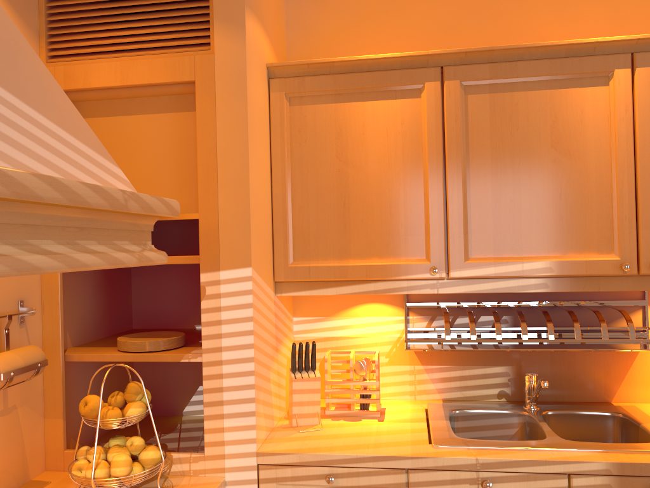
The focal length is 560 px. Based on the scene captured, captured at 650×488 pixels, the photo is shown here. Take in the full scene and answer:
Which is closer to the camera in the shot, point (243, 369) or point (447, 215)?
point (243, 369)

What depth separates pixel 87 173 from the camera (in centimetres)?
96

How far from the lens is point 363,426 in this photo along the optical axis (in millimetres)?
1921

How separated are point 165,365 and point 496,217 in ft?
4.82

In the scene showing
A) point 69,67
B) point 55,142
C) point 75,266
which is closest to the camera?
point 75,266

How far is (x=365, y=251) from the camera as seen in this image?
1.94 m

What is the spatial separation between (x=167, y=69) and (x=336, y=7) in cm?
86

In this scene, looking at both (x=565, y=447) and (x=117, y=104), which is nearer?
(x=565, y=447)

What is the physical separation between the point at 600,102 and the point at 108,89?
1594 mm

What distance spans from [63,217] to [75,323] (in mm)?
1300

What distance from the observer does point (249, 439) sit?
5.60 ft

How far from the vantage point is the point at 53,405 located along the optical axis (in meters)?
1.80

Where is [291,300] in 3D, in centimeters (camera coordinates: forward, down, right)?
(228, 23, -13)

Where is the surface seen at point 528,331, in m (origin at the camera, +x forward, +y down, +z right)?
(2.17, 0.34, 0.78)

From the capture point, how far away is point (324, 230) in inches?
77.0

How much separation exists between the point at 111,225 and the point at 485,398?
1.69 meters

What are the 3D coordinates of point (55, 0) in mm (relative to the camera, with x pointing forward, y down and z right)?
(1862, -803, -891)

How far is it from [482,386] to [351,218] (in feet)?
2.84

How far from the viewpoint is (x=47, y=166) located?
85 cm

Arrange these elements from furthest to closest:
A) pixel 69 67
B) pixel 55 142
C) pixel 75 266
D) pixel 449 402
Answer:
pixel 449 402 → pixel 69 67 → pixel 55 142 → pixel 75 266

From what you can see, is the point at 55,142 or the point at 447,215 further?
the point at 447,215

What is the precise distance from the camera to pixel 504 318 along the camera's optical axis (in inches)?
85.8

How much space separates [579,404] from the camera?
211 centimetres
